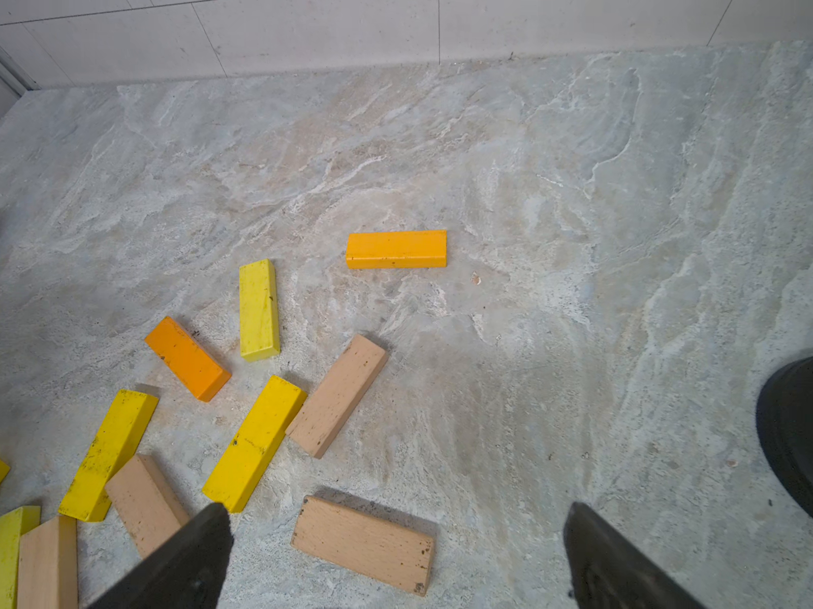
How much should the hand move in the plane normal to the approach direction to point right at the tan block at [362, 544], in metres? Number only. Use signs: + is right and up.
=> -0.019, -0.124
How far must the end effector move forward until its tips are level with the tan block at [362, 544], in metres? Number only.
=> 0.072
